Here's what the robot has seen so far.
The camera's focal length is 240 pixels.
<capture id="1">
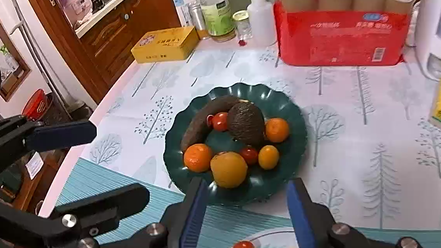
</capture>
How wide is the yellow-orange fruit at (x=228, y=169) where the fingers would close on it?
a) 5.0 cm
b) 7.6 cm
a)
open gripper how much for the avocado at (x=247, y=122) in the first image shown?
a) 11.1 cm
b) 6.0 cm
b)
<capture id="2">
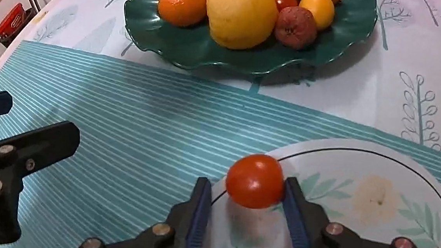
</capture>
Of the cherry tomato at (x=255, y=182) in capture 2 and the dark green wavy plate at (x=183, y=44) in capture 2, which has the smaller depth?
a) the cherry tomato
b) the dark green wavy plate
a)
